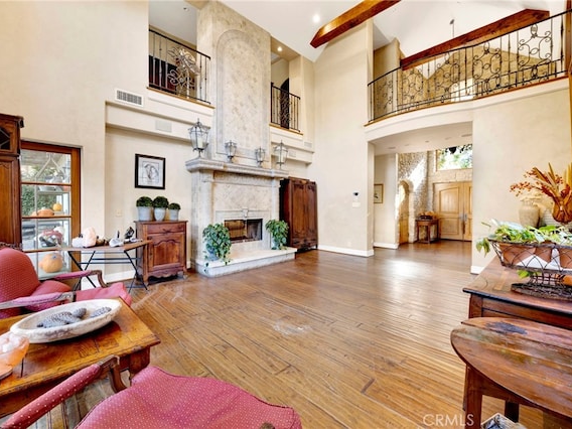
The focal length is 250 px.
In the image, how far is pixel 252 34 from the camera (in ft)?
18.7

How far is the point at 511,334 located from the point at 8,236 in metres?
4.02

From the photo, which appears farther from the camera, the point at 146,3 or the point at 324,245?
the point at 324,245

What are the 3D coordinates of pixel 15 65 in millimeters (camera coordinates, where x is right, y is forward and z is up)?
(-3434, 3146, 1888)

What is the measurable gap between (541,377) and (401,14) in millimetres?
8575

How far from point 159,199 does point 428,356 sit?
4.31 metres

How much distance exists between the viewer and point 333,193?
22.7 feet

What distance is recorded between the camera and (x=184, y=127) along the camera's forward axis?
4.78 meters

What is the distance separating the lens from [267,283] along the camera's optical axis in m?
4.05

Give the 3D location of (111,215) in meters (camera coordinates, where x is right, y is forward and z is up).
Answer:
(-2.96, 4.19, -0.01)

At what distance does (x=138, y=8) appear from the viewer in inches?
161

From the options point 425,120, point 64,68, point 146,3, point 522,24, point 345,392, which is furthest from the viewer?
point 522,24

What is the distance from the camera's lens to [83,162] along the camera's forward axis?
3.65 meters

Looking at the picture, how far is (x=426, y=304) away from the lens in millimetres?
3161

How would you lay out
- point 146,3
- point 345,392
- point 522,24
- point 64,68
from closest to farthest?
point 345,392 < point 64,68 < point 146,3 < point 522,24

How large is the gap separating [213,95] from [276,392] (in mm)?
5184

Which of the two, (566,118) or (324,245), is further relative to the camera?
(324,245)

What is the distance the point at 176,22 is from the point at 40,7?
318 cm

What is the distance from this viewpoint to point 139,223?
4077 millimetres

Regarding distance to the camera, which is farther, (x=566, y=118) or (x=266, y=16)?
(x=266, y=16)

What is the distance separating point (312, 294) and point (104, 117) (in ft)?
13.7

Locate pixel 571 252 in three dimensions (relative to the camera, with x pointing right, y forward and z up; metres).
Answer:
(1.36, 1.16, -0.18)

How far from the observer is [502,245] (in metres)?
1.31
